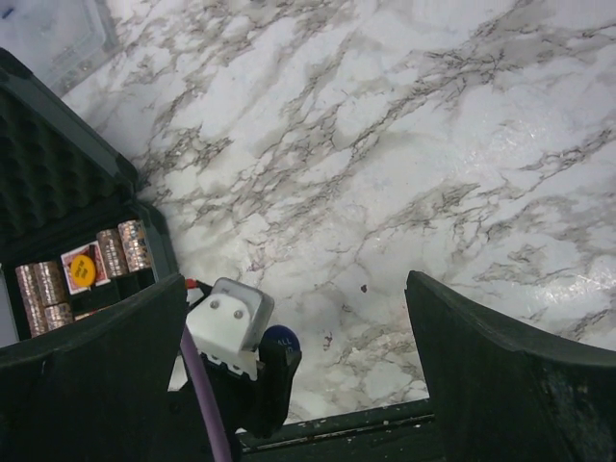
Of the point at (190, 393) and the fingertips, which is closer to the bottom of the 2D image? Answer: the point at (190, 393)
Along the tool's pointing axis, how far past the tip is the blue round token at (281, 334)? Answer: 10.1 cm
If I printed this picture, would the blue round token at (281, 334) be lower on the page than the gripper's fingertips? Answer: yes
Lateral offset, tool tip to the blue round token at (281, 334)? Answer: left by 2.6 cm
